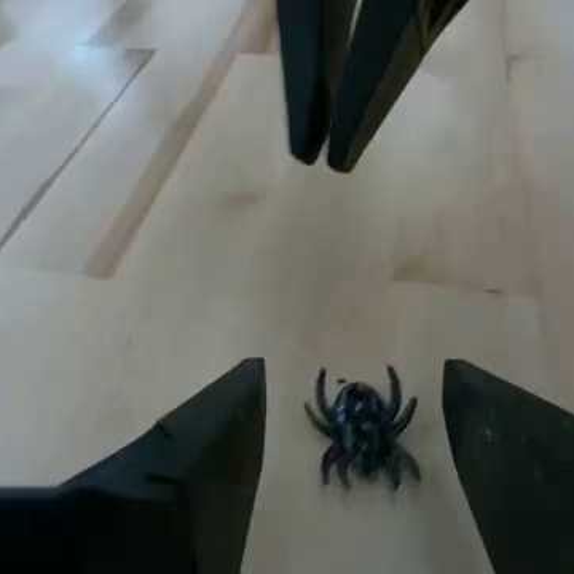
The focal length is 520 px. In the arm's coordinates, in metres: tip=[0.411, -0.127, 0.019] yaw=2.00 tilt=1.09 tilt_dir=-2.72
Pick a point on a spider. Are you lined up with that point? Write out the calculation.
Spider: at (356, 423)
Going straight down, the gripper lands at: (350, 429)
Gap right in the image ~ 0.002 m
Gap up in the image ~ 0.002 m
Image right, in the arm's axes = (cos(yaw), sin(yaw)) = (cos(2.00), sin(2.00)) = (-0.416, 0.909)
Image up, in the arm's axes = (-sin(yaw), cos(yaw)) = (-0.909, -0.416)
Move = gap right * image right + gap up * image up = 0.002 * (-0.416, 0.909) + 0.002 * (-0.909, -0.416) = (-0.003, 0.001) m
Target = tip + move = (0.411, -0.127) + (-0.003, 0.001) = (0.408, -0.126) m
Distance to move = sqrt((-0.003)**2 + 0.001**2) = 0.003 m
Lined up (within 0.02 m)? 0.003 < 0.02, so yes
